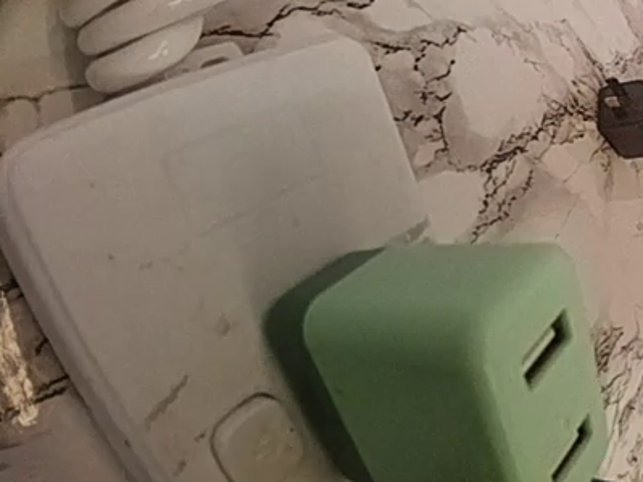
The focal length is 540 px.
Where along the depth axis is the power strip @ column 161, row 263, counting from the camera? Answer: roughly 8.0 centimetres
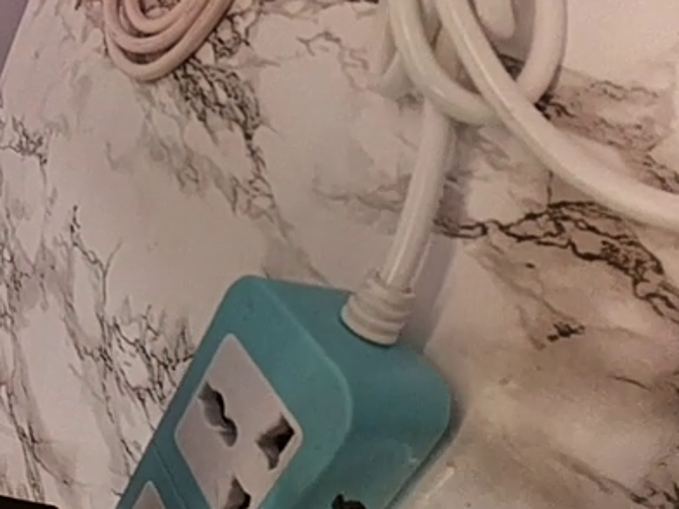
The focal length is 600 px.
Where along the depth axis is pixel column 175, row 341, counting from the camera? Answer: roughly 20.2 centimetres
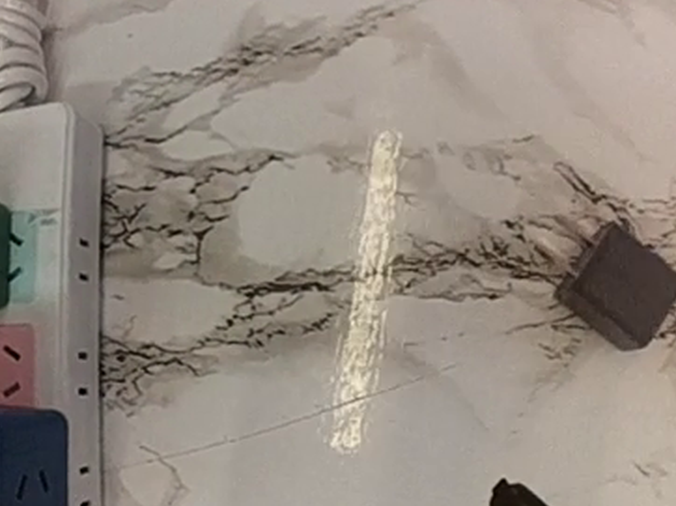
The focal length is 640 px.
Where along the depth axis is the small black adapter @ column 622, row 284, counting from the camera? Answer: roughly 19.5 centimetres
